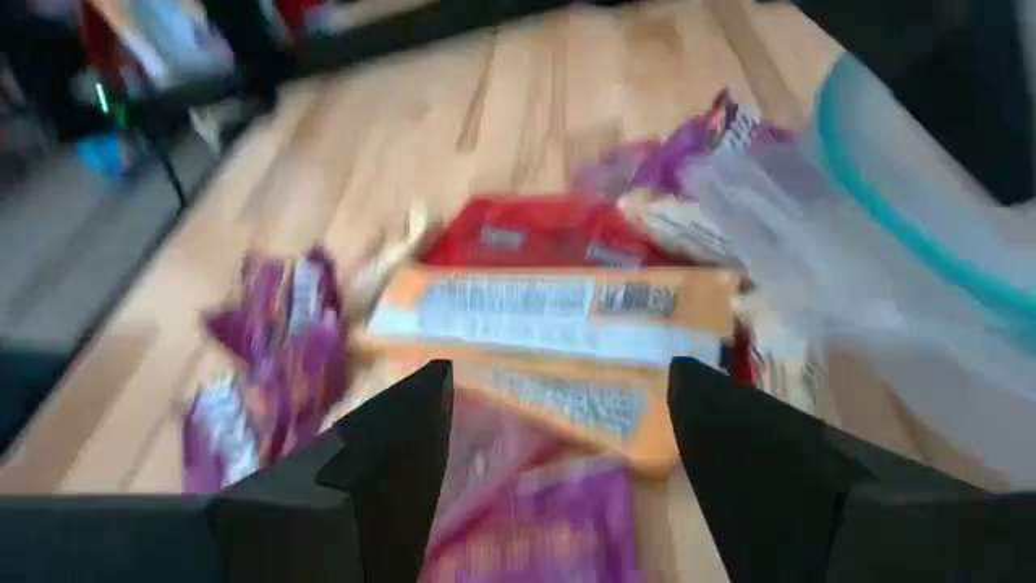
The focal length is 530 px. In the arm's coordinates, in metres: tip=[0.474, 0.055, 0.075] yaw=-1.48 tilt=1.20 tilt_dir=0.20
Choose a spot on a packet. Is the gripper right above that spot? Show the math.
Packet: pixel (552, 535)
Going straight down, the gripper lands at: (613, 520)
Error right in the picture ≈ -0.017 m
Error up in the picture ≈ -0.003 m
Picture right, in the arm's axes = (cos(yaw), sin(yaw)) = (cos(-1.48), sin(-1.48)) = (0.091, -0.996)
Picture up, in the arm's axes = (-sin(yaw), cos(yaw)) = (0.996, 0.091)
Move = error right × picture right + error up × picture up = -0.017 × (0.091, -0.996) + (-0.003) × (0.996, 0.091) = (-0.005, 0.017) m
New position = tip + move = (0.474, 0.055) + (-0.005, 0.017) = (0.469, 0.072) m
Length of the move = √((-0.005)² + 0.017²) = 0.018 m
Lined up (within 0.02 m)? 0.018 < 0.02, so yes
